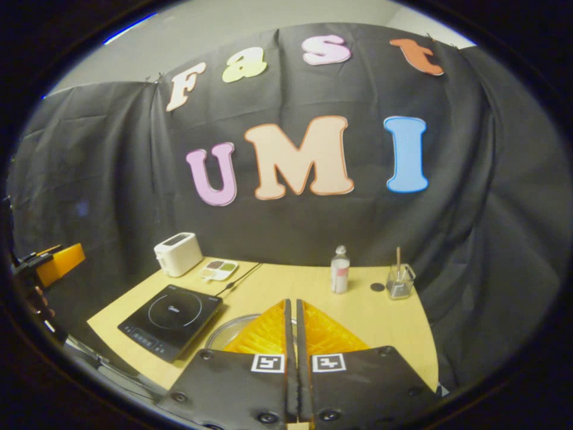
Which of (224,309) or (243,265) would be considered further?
(243,265)

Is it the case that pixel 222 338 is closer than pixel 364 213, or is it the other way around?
pixel 222 338

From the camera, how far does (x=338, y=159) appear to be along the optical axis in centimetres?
64.9

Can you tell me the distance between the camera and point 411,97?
0.483 metres

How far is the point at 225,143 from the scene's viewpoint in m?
0.714

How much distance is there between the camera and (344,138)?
0.617 meters

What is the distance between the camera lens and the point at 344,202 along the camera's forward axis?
27.66 inches

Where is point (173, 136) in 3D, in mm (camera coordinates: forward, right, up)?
(764, -570, 451)

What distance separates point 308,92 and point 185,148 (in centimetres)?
61.6

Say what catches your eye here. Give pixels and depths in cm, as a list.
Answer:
- pot (227,332): 40.3 cm
- cooktop (170,312): 46.3 cm
- table (373,313): 47.1 cm

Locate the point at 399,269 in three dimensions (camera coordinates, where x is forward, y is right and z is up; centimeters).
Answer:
(53.9, 38.0, -20.5)

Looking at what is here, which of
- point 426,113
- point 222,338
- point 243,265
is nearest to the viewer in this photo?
point 222,338

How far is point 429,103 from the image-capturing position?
467 millimetres

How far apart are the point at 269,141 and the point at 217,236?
55.6 centimetres

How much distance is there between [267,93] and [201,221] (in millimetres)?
732

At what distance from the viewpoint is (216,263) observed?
2.839ft

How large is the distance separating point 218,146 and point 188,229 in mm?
519

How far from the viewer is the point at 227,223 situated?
2.798 feet
